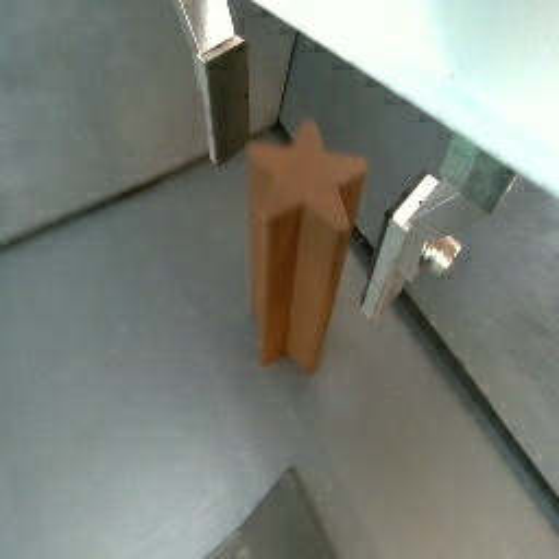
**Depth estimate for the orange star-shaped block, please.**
14.0 centimeters.

